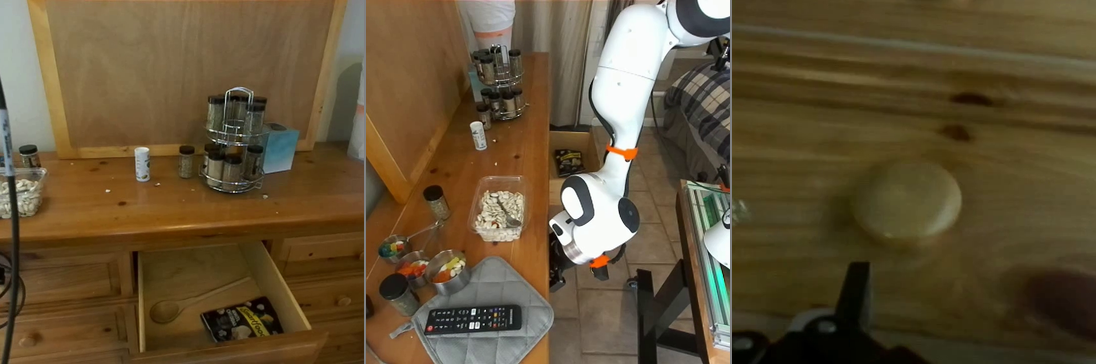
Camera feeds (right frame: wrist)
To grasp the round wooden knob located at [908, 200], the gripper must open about 4.6 centimetres.
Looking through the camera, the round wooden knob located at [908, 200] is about 19.1 centimetres away.
